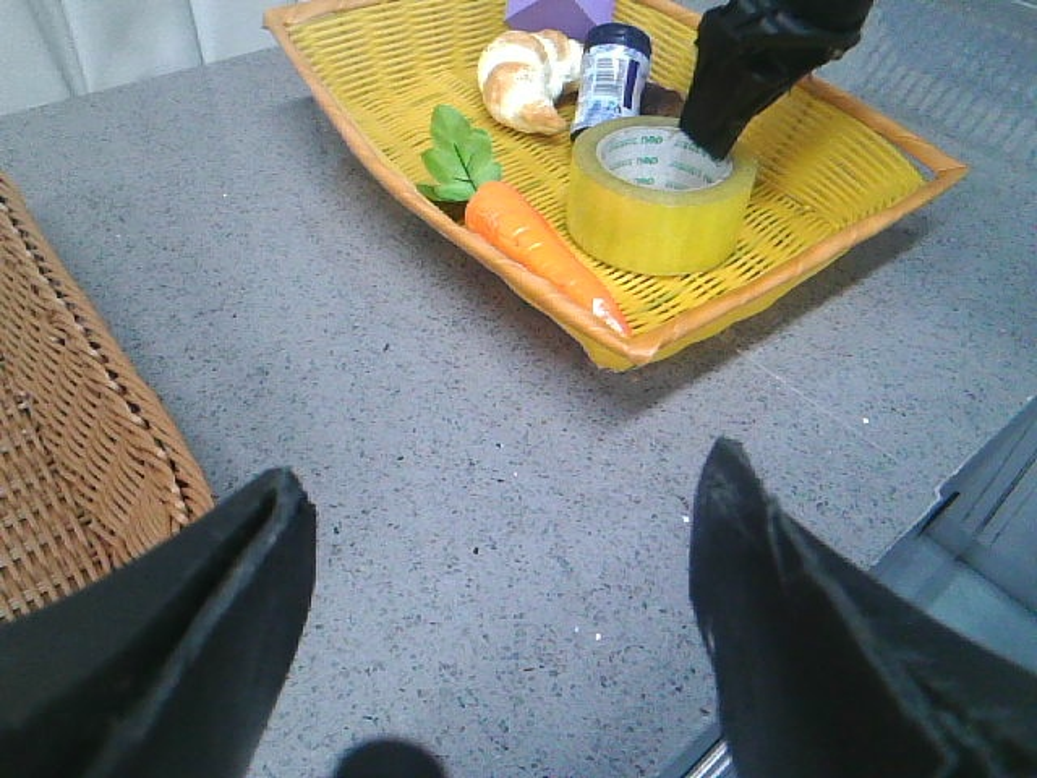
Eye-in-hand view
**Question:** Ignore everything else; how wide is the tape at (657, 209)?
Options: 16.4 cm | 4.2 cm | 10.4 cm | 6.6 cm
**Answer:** 10.4 cm

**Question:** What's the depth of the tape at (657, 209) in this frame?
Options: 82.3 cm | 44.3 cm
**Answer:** 44.3 cm

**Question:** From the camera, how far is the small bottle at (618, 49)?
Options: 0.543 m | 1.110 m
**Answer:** 0.543 m

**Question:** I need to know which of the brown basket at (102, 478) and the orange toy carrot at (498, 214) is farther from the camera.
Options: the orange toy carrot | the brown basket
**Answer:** the orange toy carrot

